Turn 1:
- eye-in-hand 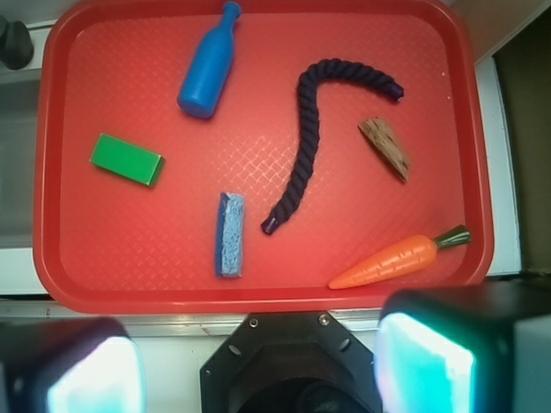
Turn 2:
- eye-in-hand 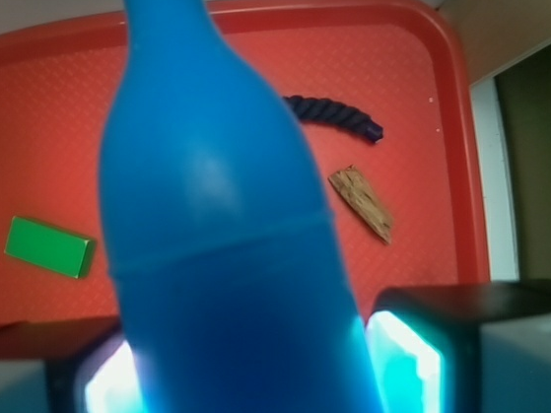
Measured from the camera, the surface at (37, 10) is 22.1 centimeters away.
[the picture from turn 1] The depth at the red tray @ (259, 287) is 28.8 centimeters.
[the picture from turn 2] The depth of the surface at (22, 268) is 23.0 centimeters.
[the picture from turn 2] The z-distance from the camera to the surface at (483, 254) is 25.2 centimeters.
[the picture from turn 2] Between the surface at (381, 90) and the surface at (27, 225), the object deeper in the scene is the surface at (381, 90).
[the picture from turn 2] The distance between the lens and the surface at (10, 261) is 23.0 centimeters.
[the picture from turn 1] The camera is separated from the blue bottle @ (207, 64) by 28.1 centimeters.
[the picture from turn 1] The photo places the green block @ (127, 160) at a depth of 28.6 centimeters.
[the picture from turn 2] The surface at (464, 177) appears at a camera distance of 25.6 centimeters.
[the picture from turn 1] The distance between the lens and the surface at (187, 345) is 27.9 centimeters.
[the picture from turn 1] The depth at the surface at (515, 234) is 31.8 centimeters.
